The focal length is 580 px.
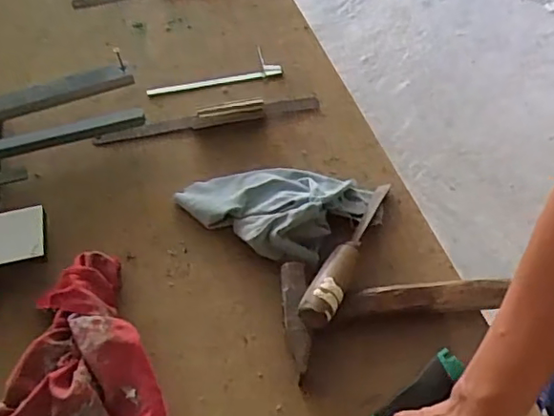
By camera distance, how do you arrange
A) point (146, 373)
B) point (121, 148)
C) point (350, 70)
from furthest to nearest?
point (350, 70) → point (121, 148) → point (146, 373)

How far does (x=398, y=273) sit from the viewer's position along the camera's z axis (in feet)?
2.116

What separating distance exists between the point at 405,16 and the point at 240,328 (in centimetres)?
139.2

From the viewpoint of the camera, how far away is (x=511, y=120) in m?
1.534

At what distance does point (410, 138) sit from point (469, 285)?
3.021 feet

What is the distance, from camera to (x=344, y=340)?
591 millimetres

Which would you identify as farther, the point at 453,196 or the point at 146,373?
the point at 453,196

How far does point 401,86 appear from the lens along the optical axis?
1571 millimetres

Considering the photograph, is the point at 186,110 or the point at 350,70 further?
the point at 350,70

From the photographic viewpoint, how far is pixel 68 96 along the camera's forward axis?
2.433 feet

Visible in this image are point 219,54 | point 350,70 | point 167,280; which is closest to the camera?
point 167,280

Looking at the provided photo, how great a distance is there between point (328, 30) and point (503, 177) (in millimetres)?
650

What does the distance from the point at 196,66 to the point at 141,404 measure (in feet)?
1.558

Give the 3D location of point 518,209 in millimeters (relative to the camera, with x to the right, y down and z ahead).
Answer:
(568, 3, 1373)

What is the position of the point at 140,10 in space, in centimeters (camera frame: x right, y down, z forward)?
(-20.7, -30.1, 88.6)

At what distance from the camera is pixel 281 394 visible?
578 mm

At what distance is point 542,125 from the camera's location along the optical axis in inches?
59.28

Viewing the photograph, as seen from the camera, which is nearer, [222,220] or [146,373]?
[146,373]

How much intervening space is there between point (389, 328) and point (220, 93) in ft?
1.305

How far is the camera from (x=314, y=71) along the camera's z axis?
0.836 meters

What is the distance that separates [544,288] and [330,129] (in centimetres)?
45.6

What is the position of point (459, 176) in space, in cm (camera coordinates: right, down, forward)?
(45.1, -7.9, 143.8)

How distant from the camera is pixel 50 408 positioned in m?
0.528
